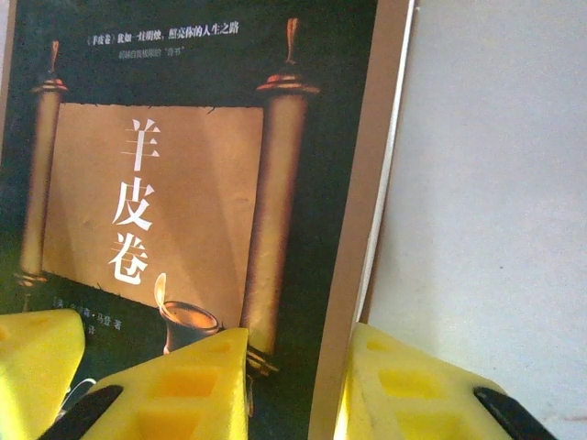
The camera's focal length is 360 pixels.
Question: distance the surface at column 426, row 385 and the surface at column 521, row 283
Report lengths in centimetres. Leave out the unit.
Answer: 3.1

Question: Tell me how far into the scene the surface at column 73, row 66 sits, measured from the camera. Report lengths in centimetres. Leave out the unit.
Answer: 11.6

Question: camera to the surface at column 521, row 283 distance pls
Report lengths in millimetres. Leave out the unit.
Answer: 79

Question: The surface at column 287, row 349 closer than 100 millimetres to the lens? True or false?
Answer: True

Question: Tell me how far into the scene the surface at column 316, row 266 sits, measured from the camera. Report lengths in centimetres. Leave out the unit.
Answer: 8.0

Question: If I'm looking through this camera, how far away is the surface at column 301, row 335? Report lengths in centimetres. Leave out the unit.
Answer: 8.2

